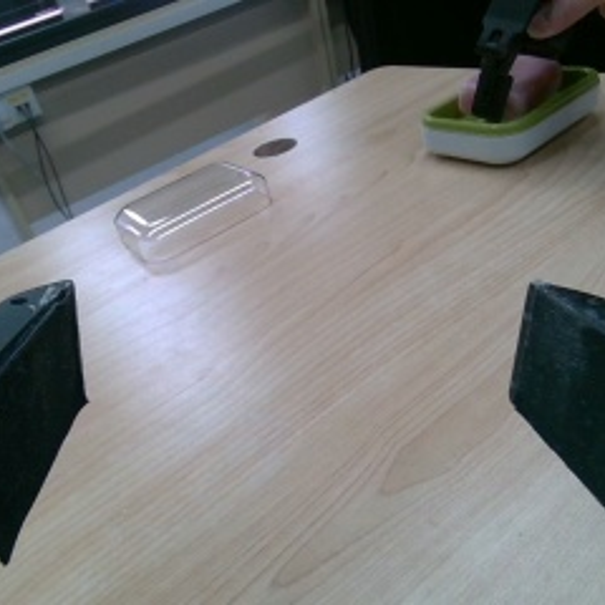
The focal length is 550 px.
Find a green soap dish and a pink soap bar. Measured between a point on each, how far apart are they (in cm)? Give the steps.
Green soap dish: pixel (467, 137), depth ~ 43.8 cm
Pink soap bar: pixel (538, 71), depth ~ 43.0 cm
Gap across the image ~ 7.4 cm
Depth gap = 43.8 - 43.0 = 0.8 cm
Distance = sqrt(gap across the image**2 + depth gap**2) = sqrt(7.4**2 + 0.8**2) = 7.4 cm
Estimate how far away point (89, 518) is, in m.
0.272
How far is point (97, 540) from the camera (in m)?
0.260
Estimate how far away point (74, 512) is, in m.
0.277
